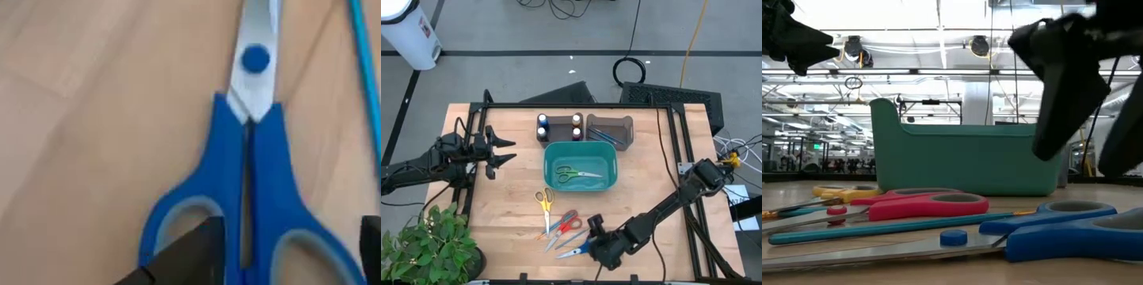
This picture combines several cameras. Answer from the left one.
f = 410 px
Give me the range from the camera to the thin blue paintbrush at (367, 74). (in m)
about 0.151 metres
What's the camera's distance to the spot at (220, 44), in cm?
about 15.1 centimetres
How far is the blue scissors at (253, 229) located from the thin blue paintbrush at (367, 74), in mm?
about 76 millimetres
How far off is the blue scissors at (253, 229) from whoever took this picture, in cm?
about 13.0 centimetres
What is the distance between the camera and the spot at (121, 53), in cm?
about 14.7 centimetres
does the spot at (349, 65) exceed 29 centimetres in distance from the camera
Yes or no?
no
